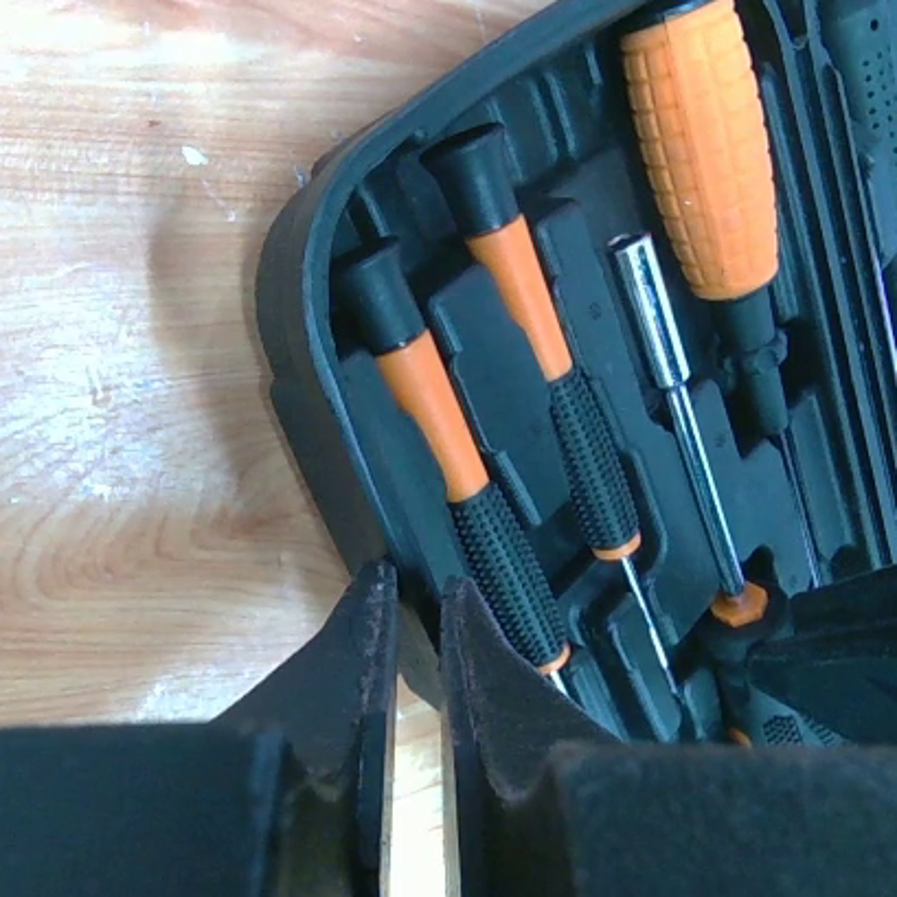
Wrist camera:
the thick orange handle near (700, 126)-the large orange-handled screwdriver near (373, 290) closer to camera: the large orange-handled screwdriver
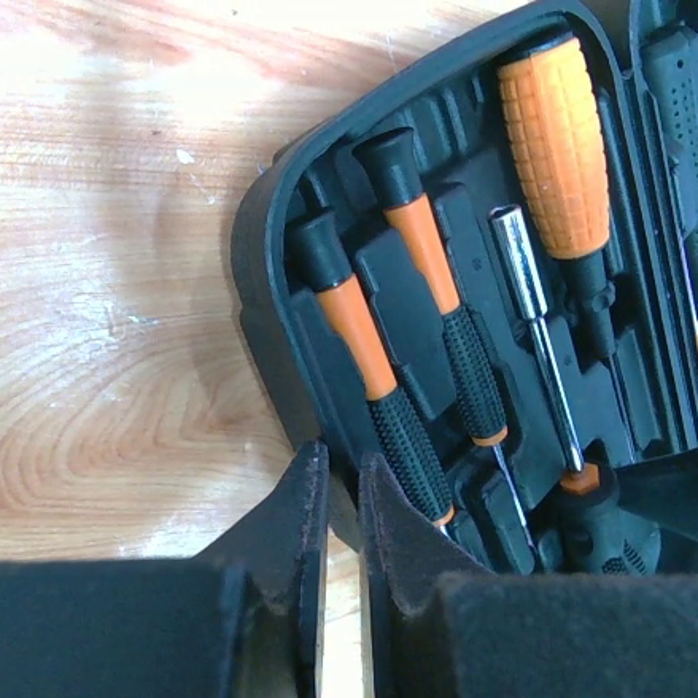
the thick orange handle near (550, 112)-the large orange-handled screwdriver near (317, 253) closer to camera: the large orange-handled screwdriver
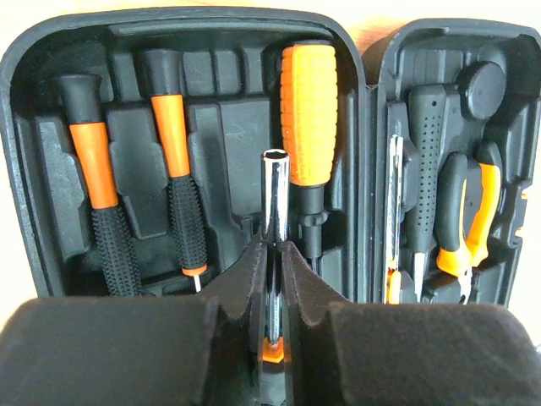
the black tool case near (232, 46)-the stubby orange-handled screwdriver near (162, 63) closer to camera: the stubby orange-handled screwdriver
